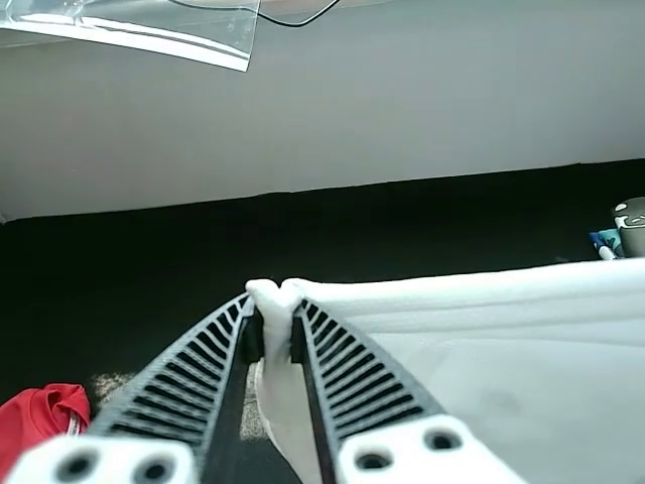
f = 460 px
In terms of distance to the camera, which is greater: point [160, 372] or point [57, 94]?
It would be point [57, 94].

